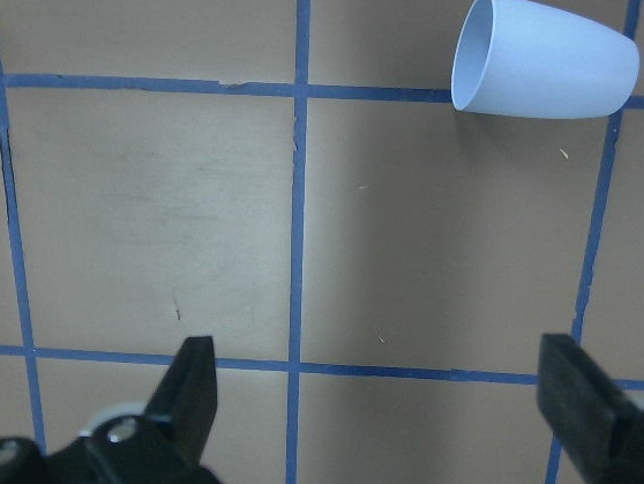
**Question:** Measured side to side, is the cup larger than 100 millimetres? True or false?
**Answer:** false

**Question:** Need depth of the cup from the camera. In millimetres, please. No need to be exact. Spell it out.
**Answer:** three hundred thirty millimetres

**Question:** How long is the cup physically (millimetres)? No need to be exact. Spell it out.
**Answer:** one hundred eighteen millimetres

